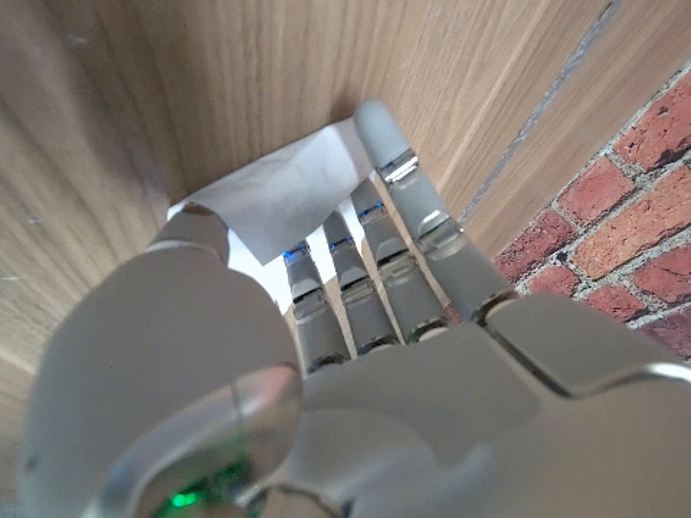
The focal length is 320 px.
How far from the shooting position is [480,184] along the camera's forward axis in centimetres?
31.0

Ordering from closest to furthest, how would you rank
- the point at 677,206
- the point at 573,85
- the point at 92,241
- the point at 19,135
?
the point at 19,135, the point at 92,241, the point at 573,85, the point at 677,206

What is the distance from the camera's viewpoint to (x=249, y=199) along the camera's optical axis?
0.128 meters

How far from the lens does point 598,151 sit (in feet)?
1.516

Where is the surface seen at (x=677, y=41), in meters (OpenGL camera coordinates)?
(0.312, 0.189, -0.315)

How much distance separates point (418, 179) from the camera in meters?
0.119

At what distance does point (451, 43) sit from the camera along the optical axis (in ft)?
0.508

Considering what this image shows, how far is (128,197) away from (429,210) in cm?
11.4

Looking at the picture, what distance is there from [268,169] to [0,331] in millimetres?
135

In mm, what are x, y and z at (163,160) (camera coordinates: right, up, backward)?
(-68, 34, -119)

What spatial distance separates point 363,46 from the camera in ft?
0.424

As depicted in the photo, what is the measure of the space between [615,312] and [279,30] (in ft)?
2.027

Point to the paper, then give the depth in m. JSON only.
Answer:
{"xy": [277, 202], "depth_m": 0.133}

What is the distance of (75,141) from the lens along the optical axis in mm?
99

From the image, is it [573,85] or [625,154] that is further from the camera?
[625,154]

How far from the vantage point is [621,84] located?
0.320m

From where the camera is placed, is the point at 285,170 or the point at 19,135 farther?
the point at 285,170

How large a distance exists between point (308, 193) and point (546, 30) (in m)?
0.169
